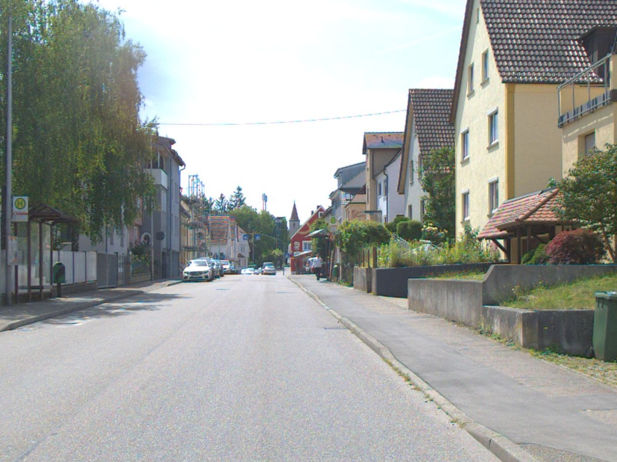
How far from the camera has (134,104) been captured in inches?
1541

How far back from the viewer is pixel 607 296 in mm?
13840

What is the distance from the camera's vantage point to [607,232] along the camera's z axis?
70.8 ft

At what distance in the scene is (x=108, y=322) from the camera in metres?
20.2

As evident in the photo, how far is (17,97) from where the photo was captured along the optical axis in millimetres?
26853

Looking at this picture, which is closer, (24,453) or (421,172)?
(24,453)

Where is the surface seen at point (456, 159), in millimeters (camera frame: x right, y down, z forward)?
(7430, -3418, 43532)

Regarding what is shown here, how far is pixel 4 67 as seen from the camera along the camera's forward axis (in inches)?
1047

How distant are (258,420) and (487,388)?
9.75 feet

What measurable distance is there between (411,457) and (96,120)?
25755 millimetres

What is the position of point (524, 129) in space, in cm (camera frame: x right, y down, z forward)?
(867, -388, 3506)

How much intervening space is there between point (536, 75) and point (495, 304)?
21666 millimetres

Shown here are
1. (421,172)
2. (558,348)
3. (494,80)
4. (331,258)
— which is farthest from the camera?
(331,258)

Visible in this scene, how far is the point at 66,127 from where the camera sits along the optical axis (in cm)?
2702

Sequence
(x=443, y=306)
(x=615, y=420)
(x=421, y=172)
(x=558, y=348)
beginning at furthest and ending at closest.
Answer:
1. (x=421, y=172)
2. (x=443, y=306)
3. (x=558, y=348)
4. (x=615, y=420)

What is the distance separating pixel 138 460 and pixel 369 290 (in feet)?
89.7

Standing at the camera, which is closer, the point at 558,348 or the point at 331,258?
the point at 558,348

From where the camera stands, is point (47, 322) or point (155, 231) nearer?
point (47, 322)

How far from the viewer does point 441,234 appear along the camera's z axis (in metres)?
39.2

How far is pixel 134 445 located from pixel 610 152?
1669 cm

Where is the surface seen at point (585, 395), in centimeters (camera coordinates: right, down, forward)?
(284, 162, 888)

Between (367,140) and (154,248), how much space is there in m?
20.2

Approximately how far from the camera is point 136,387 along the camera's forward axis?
9827 millimetres
